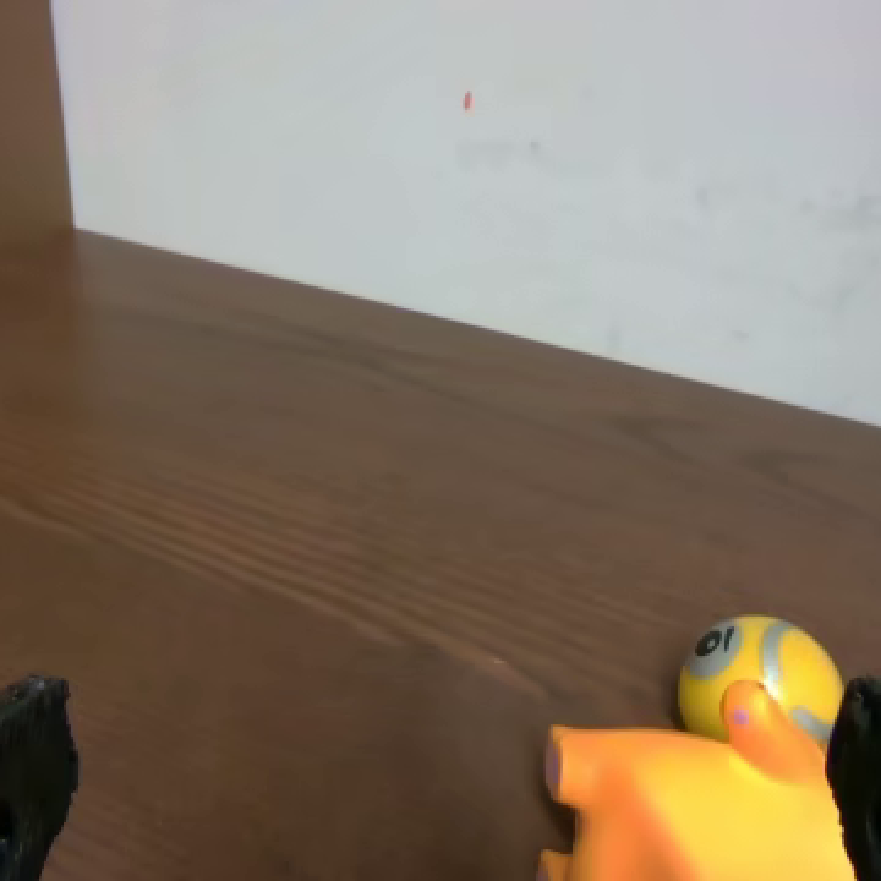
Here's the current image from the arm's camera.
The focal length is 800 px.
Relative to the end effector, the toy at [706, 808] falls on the right.
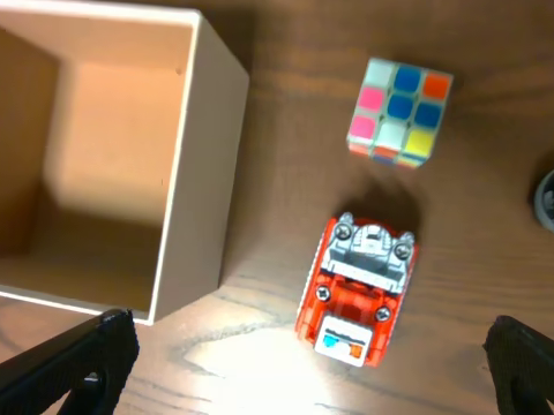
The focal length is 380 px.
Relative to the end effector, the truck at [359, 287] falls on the right.
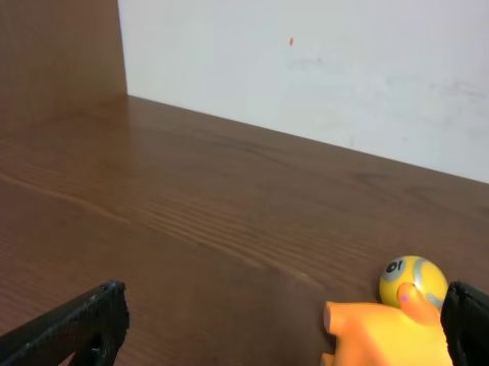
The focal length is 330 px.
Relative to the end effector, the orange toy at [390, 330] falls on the right.
